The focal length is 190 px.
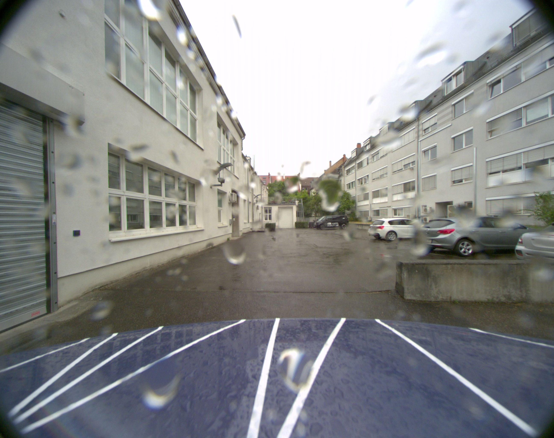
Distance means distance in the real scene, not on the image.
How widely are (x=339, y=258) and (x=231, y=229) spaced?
7866 mm

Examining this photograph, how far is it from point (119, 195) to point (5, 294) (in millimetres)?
2749

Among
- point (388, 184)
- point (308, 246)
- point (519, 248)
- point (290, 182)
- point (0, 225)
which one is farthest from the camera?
point (290, 182)

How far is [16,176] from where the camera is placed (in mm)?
2807

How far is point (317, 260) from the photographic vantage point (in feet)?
25.0

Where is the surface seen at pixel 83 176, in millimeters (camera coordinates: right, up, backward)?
(-3755, 865, -3758)

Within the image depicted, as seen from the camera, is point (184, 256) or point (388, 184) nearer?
point (184, 256)

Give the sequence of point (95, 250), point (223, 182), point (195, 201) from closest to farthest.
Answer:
point (95, 250), point (195, 201), point (223, 182)

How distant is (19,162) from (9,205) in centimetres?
66

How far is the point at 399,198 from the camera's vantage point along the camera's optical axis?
25944 millimetres

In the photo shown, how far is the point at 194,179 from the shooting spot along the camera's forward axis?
26.7ft

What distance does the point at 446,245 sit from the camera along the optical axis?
23.4 feet

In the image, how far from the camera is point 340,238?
1530 cm

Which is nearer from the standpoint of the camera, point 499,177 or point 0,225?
point 0,225

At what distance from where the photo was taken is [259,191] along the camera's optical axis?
30.1 metres

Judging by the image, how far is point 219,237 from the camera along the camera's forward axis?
10.9 metres

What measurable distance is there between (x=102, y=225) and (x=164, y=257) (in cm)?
231

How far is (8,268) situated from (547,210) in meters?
20.3

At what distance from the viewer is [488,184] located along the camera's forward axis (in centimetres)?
1541

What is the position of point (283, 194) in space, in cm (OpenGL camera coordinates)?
(162, 822, -6096)

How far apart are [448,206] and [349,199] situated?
64.2 feet

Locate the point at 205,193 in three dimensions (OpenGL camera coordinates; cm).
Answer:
(-344, 130, -927)

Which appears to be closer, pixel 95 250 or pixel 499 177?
pixel 95 250
